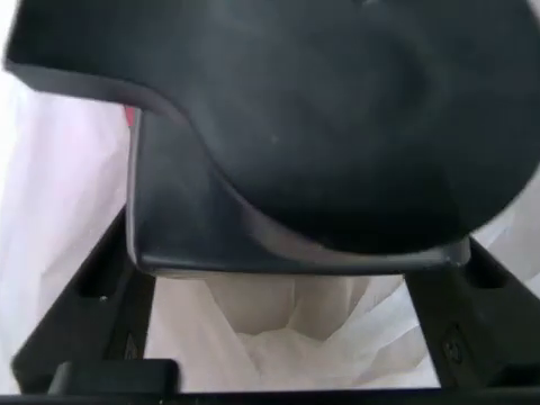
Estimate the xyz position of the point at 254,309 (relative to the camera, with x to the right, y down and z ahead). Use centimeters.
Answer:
(-0.7, 4.3, 14.7)

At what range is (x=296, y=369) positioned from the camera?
0.474ft

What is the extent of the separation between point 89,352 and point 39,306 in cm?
9.6

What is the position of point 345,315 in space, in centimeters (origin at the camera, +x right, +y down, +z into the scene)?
(2.9, 4.4, 14.5)

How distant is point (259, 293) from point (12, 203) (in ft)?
0.338

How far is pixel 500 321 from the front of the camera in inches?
2.92

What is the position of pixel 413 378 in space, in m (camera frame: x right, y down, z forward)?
(0.054, 0.067, 0.144)

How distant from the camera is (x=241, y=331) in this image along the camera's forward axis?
0.148 metres

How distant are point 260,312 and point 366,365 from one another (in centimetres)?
4.5

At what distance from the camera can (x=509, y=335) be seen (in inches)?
2.82

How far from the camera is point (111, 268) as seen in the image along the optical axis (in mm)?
87

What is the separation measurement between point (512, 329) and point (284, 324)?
0.088 m

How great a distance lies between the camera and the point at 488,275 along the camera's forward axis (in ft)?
0.287

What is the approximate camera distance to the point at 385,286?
0.147 meters

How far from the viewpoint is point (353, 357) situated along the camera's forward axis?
0.145 m

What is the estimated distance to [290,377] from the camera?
14.4 cm
